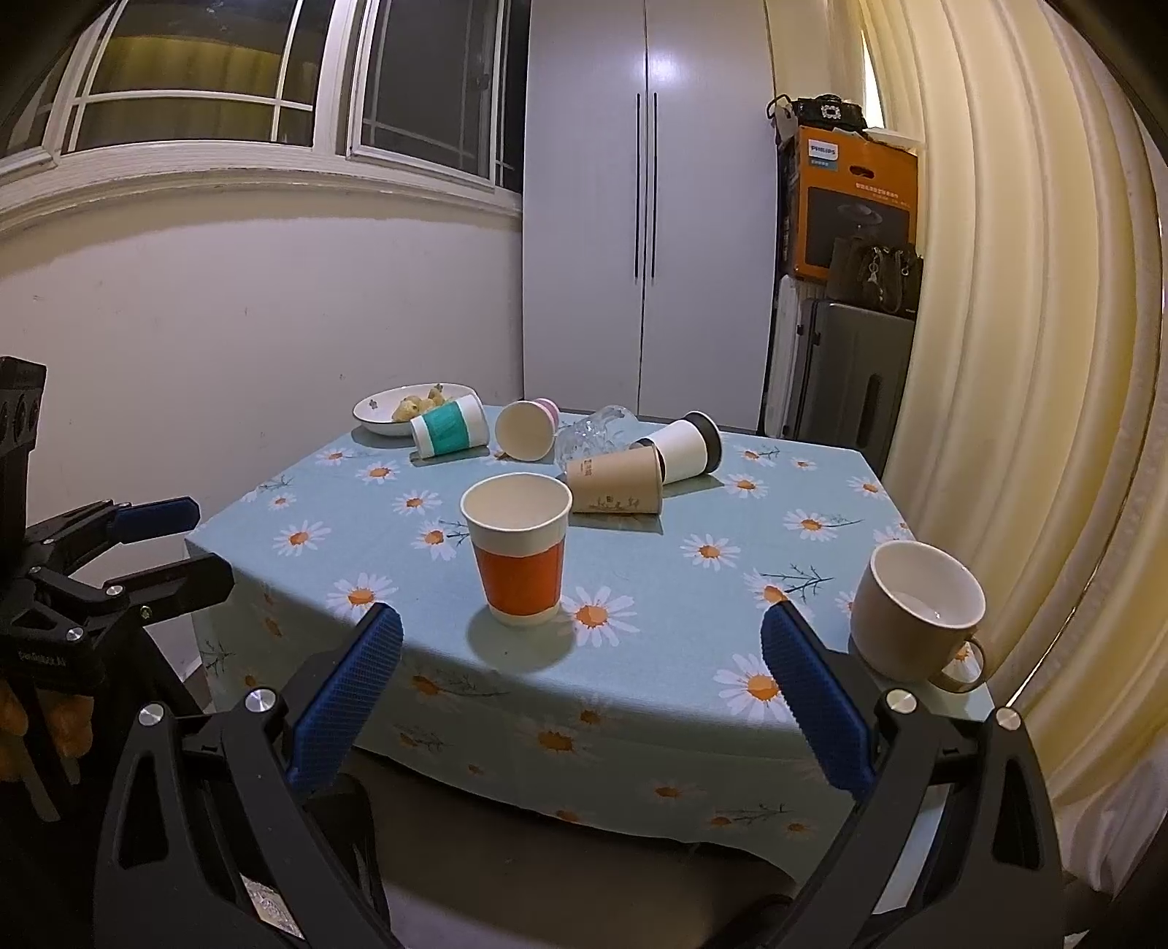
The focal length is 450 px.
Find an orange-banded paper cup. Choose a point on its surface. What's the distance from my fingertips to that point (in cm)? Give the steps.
Where the fingertips would meet: pixel (582, 608), depth ≈ 12.9 cm
Orange-banded paper cup: pixel (517, 515), depth ≈ 30.5 cm
Ahead = object depth - fingertip depth = 30.5 - 12.9 = 17.6 cm
Right of the fingertips ≈ -4.3 cm
Down from the fingertips ≈ -1.6 cm
Total distance = sqrt(ahead^2 + right^2 + down^2) = sqrt(17.6^2 + (-4.3)^2 + (-1.6)^2) = 18.2 cm
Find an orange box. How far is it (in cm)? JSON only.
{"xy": [845, 186], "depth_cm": 99.0}
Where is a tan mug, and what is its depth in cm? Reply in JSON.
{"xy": [914, 624], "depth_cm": 20.8}
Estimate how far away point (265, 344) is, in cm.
69.0
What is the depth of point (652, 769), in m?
0.27
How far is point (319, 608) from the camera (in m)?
0.31
